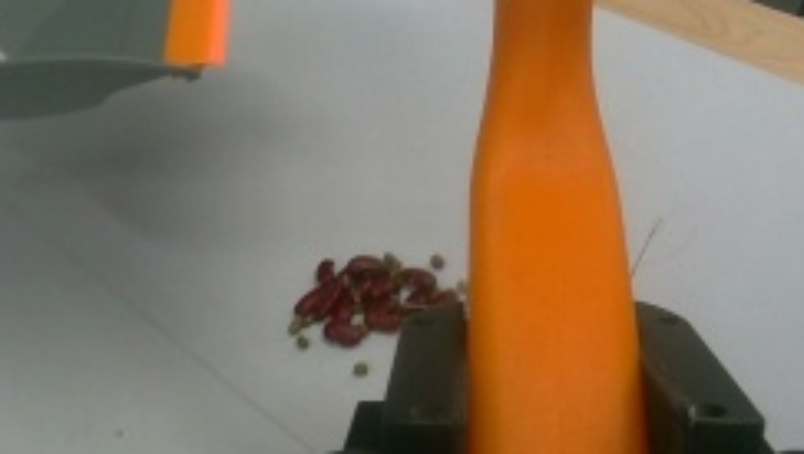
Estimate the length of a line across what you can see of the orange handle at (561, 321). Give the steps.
Actual size ≈ 2.2 cm
Edges: (468, 321), (636, 321)
Size in pixels = 636 - 468 = 168 px
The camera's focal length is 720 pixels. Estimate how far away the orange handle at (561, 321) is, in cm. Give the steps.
Depth = focal length · actual size / size in pixels = 720 · 2.2 / 168 = 9.4 cm
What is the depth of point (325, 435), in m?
0.245
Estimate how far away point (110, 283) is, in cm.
28.7
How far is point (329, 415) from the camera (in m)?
0.250
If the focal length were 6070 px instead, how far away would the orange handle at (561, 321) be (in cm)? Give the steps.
Depth = focal length · actual size / size in pixels = 6070 · 2.2 / 168 = 79.5 cm
